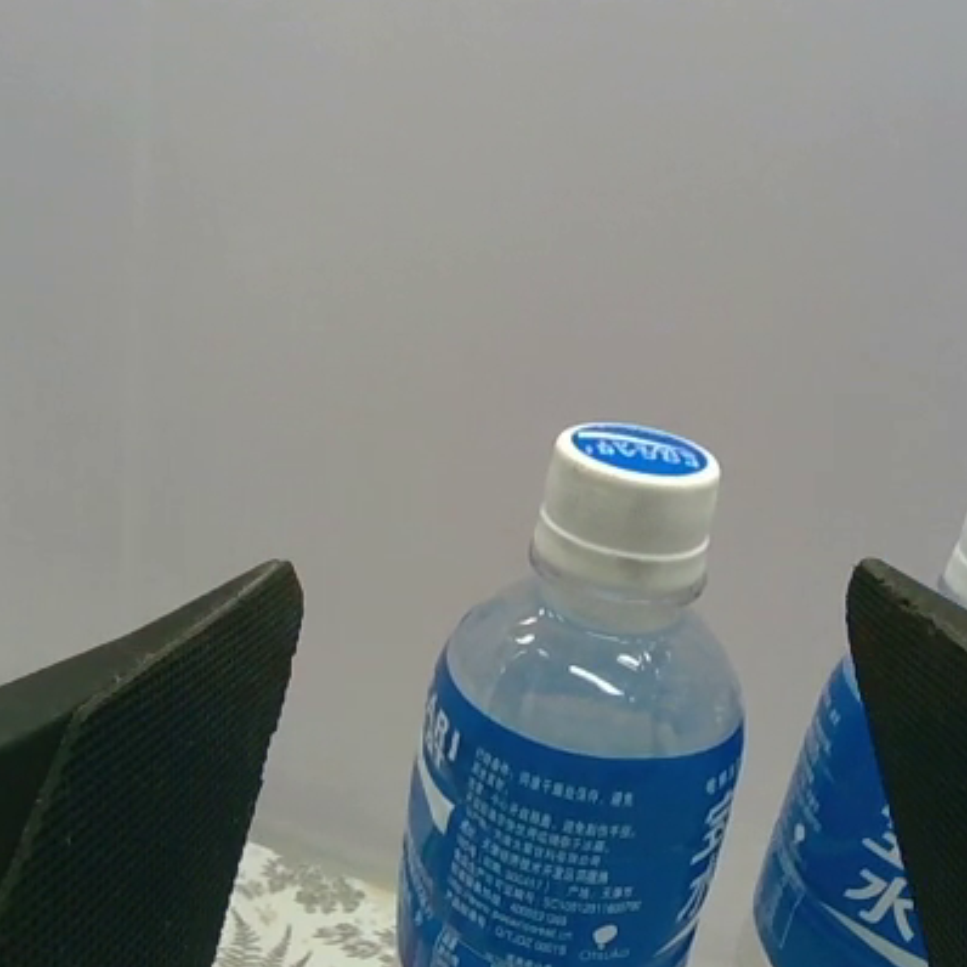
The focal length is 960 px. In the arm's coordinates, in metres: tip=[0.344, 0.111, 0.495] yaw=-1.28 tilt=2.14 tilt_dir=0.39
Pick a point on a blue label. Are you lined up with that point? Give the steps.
Blue label: pixel (560, 868)
Going straight down, the gripper lands at: (537, 786)
Offset right in the image ≈ 0.005 m
Offset up in the image ≈ -0.004 m
Image right, in the arm's axes = (cos(yaw), sin(yaw)) = (cos(-1.28), sin(-1.28)) = (0.287, -0.958)
Image up, in the arm's axes = (-sin(yaw), cos(yaw)) = (0.958, 0.287)
Move = offset right × image right + offset up × image up = 0.005 × (0.287, -0.958) + (-0.004) × (0.958, 0.287) = (-0.002, -0.006) m
New position = tip + move = (0.344, 0.111) + (-0.002, -0.006) = (0.342, 0.105) m
Length of the move = √((-0.002)² + (-0.006)²) = 0.006 m
Lined up (within 0.02 m)? 0.006 < 0.02, so yes
